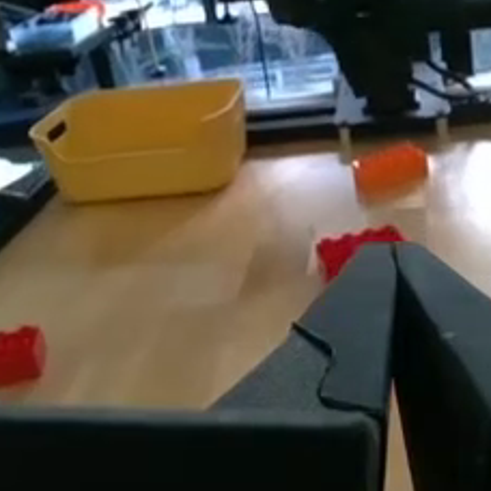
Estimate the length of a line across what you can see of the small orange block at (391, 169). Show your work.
Physical span ≈ 7.1 cm
Edges: (355, 181), (425, 158)
Apparent span = √((425 - 355)² + (181 - 158)²) = 74 px
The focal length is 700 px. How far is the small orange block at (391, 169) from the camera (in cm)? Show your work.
Depth = focal length × physical span / apparent span = 700 × 7.1 / 74 = 67.2 cm
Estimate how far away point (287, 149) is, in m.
0.78
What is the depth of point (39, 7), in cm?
269.0
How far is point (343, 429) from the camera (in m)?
0.04
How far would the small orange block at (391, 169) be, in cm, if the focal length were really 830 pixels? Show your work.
Depth = focal length × physical span / apparent span = 830 × 7.1 / 74 = 79.6 cm
